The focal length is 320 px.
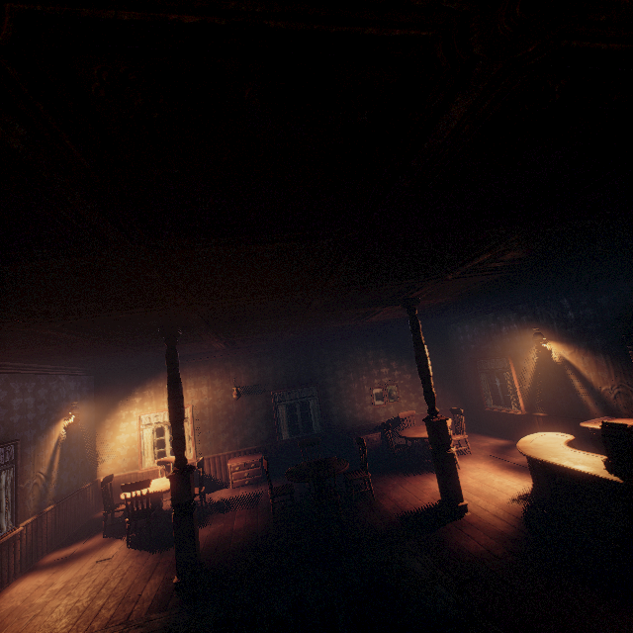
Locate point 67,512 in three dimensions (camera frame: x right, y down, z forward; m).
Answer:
(-5.85, 4.62, 7.45)

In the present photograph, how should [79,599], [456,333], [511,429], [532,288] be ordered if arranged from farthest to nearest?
[456,333], [511,429], [532,288], [79,599]

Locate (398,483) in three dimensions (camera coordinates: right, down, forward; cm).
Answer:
(192, 391, 743)

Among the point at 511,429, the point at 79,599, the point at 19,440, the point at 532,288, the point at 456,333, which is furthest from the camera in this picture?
the point at 456,333

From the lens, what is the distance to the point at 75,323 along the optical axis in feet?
13.7

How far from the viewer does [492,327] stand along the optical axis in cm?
958

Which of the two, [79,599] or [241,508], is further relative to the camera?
[241,508]

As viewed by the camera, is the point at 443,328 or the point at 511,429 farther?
the point at 443,328

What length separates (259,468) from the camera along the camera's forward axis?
9133 millimetres

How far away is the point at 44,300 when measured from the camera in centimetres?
313

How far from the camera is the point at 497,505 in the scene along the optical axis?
5.67m

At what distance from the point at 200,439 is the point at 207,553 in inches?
170

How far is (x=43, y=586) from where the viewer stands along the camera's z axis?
5.42 meters

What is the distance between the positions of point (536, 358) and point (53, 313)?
32.4 ft

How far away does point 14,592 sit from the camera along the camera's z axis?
534 cm

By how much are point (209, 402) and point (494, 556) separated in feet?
26.3

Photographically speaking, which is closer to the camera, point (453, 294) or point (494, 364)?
point (453, 294)

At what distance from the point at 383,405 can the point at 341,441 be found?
186 cm

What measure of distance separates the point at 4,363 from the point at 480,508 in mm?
9267

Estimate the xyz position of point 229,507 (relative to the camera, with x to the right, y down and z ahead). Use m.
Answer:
(-2.07, 4.57, 7.55)

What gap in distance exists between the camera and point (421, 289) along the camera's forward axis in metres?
5.49

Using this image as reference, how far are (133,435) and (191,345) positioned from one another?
3915mm

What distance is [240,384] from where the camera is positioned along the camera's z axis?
33.3 feet
